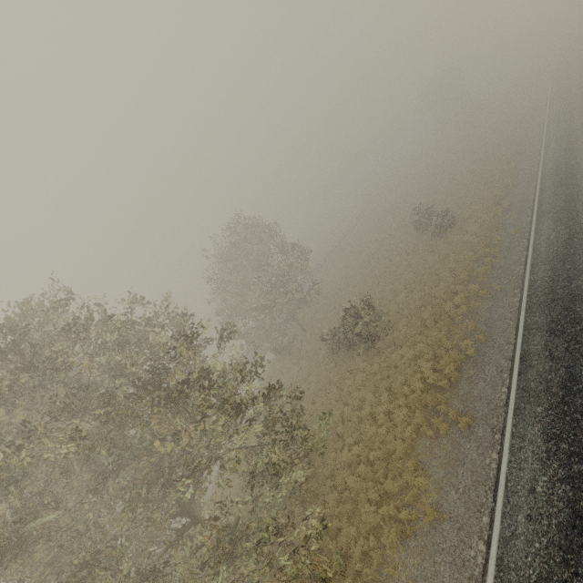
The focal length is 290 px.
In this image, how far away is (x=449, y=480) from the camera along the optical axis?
11148 mm

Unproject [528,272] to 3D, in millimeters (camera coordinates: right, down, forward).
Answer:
(13419, -1056, 16484)

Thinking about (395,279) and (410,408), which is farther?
(395,279)

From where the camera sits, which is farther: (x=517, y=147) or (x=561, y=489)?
(x=517, y=147)

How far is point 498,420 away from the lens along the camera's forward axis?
1162 cm

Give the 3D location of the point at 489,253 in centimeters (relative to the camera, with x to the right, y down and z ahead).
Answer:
(1392, -266, 2048)

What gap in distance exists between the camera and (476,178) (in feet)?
109

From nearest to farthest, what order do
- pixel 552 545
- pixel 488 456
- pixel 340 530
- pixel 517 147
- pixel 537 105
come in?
1. pixel 552 545
2. pixel 488 456
3. pixel 340 530
4. pixel 517 147
5. pixel 537 105

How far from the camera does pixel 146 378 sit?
37.0 feet

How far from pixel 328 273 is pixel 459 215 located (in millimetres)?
19560

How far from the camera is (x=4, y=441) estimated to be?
7.94 metres

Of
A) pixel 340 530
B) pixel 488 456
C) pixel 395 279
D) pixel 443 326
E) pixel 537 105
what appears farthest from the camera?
pixel 537 105

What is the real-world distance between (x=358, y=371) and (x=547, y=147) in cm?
2791

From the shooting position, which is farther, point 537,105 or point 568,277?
point 537,105

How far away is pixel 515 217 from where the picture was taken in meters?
22.0

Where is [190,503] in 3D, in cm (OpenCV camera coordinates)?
(-406, 854, 1176)

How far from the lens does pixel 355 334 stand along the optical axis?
21281 millimetres

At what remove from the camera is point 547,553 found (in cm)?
792

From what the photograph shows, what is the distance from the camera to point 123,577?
867 centimetres

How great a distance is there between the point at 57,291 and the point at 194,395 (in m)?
6.03

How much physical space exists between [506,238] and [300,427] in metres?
19.5
